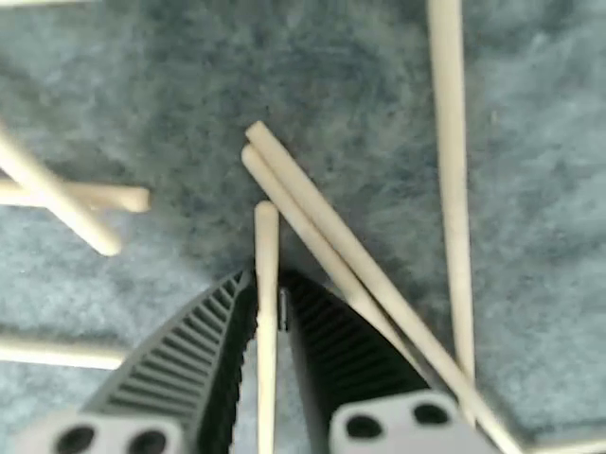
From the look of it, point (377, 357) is 3.6 inches from the camera.
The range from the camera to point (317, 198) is 4.1 inches.
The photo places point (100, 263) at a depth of 4.7 inches.
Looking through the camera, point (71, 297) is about 5.0 inches away.
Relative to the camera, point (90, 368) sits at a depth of 5.9 inches.
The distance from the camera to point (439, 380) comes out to 6.1 inches.
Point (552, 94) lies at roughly 3.5 inches from the camera.
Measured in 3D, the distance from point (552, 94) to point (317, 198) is 2.1 inches.
